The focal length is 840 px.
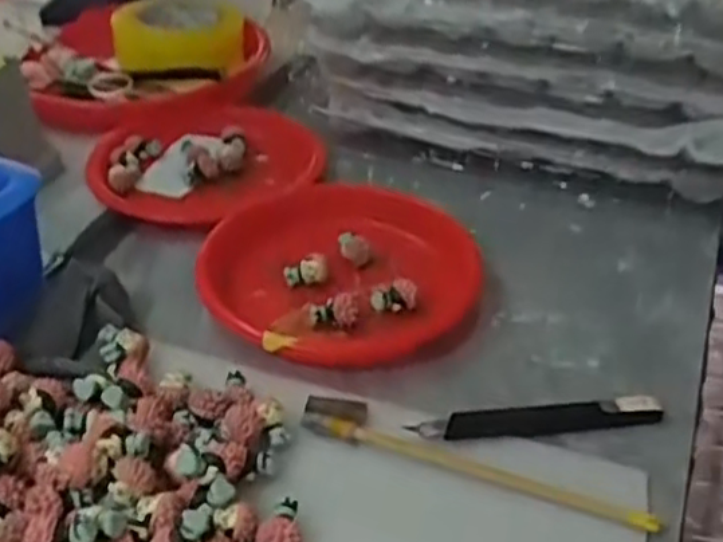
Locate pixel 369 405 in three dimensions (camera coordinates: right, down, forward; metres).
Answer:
(0.004, 0.074, 0.464)

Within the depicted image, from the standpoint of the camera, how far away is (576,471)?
431mm

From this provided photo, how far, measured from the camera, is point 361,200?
60.1cm

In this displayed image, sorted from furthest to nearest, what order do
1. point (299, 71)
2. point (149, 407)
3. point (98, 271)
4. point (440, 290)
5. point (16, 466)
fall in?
point (299, 71) > point (440, 290) > point (98, 271) > point (149, 407) > point (16, 466)

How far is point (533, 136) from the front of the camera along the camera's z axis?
0.64 meters

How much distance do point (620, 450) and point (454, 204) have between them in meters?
0.30

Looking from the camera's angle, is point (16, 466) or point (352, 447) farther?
point (352, 447)

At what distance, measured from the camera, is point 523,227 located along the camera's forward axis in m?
0.69

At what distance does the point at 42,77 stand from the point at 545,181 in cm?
47.6

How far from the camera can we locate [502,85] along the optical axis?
631 millimetres

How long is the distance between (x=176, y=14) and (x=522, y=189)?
0.41 meters

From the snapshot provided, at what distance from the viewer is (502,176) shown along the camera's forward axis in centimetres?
67.4

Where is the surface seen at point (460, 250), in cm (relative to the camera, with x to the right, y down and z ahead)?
(6.7, -1.4, 57.4)

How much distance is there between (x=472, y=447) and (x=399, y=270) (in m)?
0.17

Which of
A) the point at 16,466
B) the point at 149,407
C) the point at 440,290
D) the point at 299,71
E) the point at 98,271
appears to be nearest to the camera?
the point at 16,466

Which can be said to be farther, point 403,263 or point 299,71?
point 299,71

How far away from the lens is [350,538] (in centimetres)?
38.8

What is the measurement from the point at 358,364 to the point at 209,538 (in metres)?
0.15

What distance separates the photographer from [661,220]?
2.135ft

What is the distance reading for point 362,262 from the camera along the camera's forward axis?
56.3 cm

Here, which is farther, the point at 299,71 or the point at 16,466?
the point at 299,71

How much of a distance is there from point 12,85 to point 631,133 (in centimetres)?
45.4

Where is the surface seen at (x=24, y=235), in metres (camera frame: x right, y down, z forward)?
(-0.205, -0.022, 0.507)
